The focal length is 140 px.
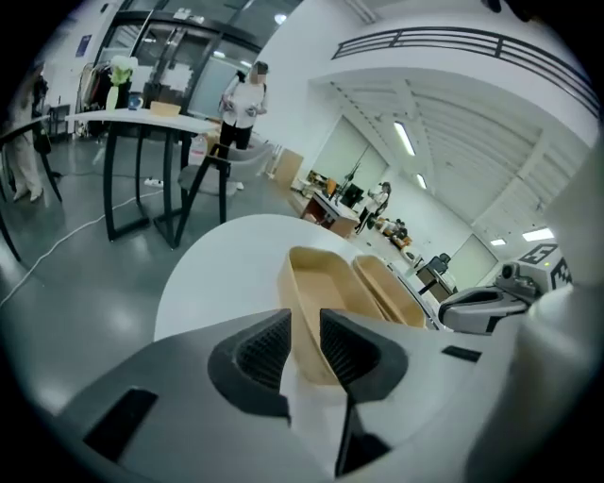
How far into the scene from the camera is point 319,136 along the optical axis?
314.8 centimetres

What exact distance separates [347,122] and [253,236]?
452.8cm

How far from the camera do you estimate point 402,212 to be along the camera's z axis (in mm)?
4735

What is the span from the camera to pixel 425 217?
413.7cm

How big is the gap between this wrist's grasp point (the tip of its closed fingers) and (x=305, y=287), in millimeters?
98

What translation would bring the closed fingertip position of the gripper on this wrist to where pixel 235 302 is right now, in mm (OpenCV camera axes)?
(-84, 19, 32)

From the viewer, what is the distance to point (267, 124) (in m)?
2.47

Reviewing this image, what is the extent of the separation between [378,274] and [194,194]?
871 mm

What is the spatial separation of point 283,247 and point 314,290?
9.8 cm

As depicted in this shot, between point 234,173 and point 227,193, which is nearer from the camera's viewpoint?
point 234,173

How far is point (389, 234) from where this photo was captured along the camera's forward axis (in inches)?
206.64

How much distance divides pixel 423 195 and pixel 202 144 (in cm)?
633.2

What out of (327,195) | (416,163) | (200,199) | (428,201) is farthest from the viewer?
(428,201)

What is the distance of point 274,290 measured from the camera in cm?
18.4

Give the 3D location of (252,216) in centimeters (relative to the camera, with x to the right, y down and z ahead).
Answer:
(-10.2, -4.3, 27.3)

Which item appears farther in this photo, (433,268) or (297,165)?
(297,165)

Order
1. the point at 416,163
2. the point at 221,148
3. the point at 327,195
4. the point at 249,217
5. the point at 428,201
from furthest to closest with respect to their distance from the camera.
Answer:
the point at 428,201, the point at 416,163, the point at 327,195, the point at 221,148, the point at 249,217

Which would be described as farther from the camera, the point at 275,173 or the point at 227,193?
the point at 275,173

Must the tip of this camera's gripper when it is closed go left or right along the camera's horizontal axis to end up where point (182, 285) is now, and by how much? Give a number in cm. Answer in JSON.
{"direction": "left", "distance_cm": 13.2}

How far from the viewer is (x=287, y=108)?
94.16 inches

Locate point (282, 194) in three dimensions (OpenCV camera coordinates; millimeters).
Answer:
(-384, -794, 2534)

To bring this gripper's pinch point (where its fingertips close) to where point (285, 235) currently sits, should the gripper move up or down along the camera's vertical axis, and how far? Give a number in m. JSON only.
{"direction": "up", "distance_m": 0.059}

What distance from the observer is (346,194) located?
4.84 m

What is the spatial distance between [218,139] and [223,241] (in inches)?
100.56

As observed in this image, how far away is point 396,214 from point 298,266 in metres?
5.97

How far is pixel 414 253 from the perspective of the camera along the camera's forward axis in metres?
4.43

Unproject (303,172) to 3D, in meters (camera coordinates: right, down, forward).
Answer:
(-0.006, -1.807, 3.696)
